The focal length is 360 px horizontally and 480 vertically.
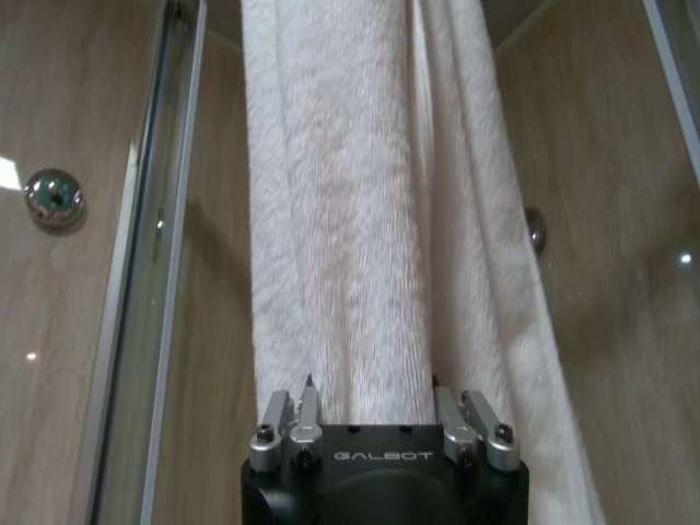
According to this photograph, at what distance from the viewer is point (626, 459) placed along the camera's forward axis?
2.307ft

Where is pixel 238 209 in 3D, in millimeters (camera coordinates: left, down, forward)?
(301, -112, 915)

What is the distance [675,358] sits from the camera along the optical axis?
2.191 feet

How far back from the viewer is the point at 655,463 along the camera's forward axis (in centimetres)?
66.8

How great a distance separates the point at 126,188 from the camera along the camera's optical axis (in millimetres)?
733

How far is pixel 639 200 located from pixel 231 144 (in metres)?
0.955

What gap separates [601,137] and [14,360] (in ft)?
4.122

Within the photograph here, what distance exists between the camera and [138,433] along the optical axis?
0.341 metres

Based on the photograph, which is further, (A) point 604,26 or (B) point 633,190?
(A) point 604,26

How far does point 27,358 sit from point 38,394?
53 millimetres

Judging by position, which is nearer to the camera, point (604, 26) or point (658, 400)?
point (658, 400)

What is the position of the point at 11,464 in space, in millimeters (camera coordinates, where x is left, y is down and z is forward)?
(587, 251, 603)

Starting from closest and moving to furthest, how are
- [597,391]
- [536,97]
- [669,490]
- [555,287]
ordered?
[669,490]
[597,391]
[555,287]
[536,97]

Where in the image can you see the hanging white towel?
(350, 219)

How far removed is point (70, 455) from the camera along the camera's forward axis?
64.5 cm

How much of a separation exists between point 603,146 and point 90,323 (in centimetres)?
115.1

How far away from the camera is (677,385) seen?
0.660 meters

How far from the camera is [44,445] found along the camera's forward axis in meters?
0.629
